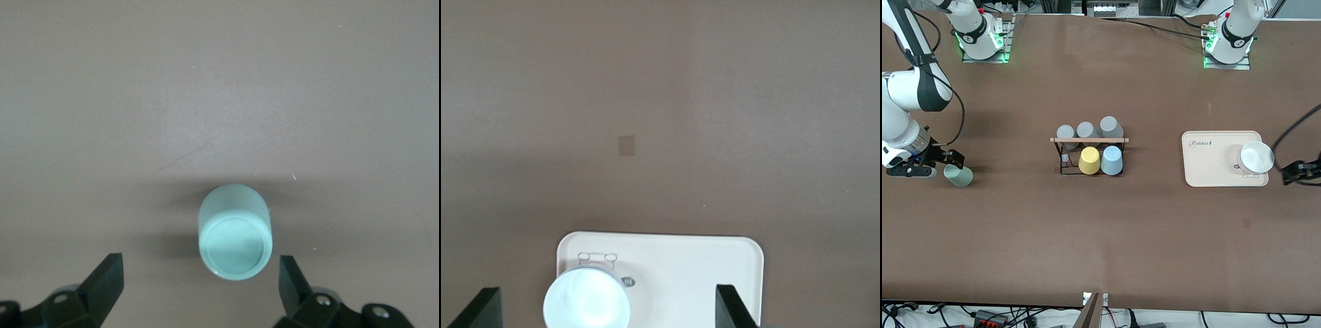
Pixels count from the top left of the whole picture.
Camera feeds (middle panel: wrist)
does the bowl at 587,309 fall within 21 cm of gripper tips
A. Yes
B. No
B. No
